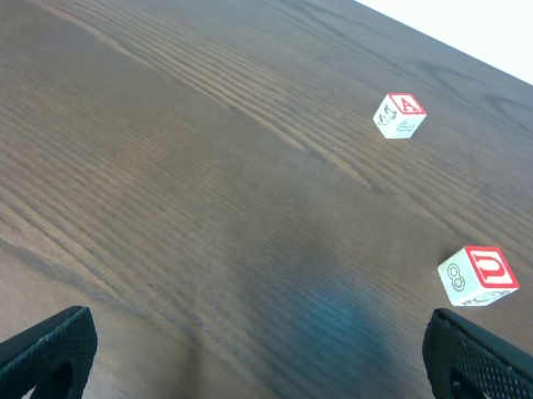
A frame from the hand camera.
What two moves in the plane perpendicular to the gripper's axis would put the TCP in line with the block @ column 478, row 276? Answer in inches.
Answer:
right: 5.6, down: 2.9
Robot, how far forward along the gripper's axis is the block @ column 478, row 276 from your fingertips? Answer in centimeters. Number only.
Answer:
11.4
